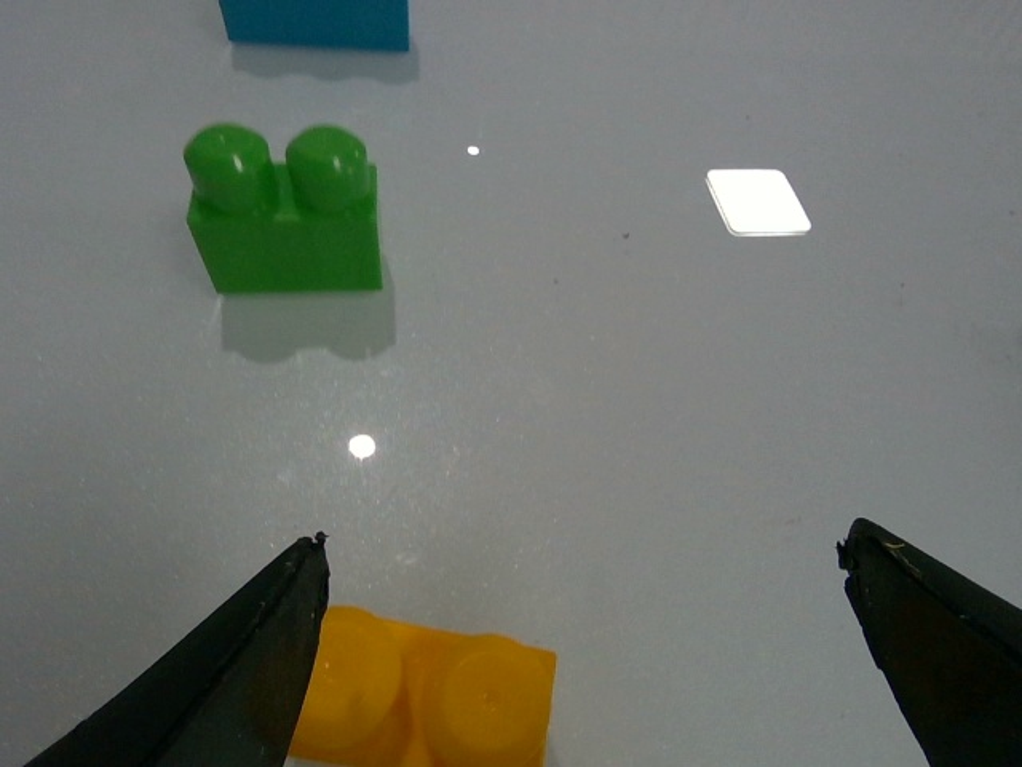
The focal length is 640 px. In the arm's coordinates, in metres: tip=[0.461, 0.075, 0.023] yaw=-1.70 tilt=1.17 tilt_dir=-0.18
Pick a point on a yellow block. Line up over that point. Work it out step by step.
Yellow block: pixel (423, 703)
Spot straight below the gripper: (492, 678)
Error right in the image ≈ -0.020 m
Error up in the image ≈ -0.018 m
Image right, in the arm's axes = (cos(yaw), sin(yaw)) = (cos(-1.70), sin(-1.70)) = (-0.129, -0.992)
Image up, in the arm's axes = (-sin(yaw), cos(yaw)) = (0.992, -0.129)
Move = error right × image right + error up × image up = -0.020 × (-0.129, -0.992) + (-0.018) × (0.992, -0.129) = (-0.015, 0.022) m
New position = tip + move = (0.461, 0.075) + (-0.015, 0.022) = (0.446, 0.097) m
Length of the move = √((-0.015)² + 0.022²) = 0.027 m
Lined up before moving (within 0.02 m)? 0.027 ≥ 0.02, so no
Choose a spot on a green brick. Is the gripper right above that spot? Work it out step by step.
Green brick: pixel (285, 214)
Spot straight below the gripper: (492, 678)
Error right in the image ≈ -0.080 m
Error up in the image ≈ 0.136 m
Image right, in the arm's axes = (cos(yaw), sin(yaw)) = (cos(-1.70), sin(-1.70)) = (-0.129, -0.992)
Image up, in the arm's axes = (-sin(yaw), cos(yaw)) = (0.992, -0.129)
Move = error right × image right + error up × image up = -0.080 × (-0.129, -0.992) + 0.136 × (0.992, -0.129) = (0.145, 0.062) m
New position = tip + move = (0.461, 0.075) + (0.145, 0.062) = (0.606, 0.137) m
Length of the move = √(0.145² + 0.062²) = 0.158 m
Lined up (within 0.02 m)? 0.158 ≥ 0.02, so no
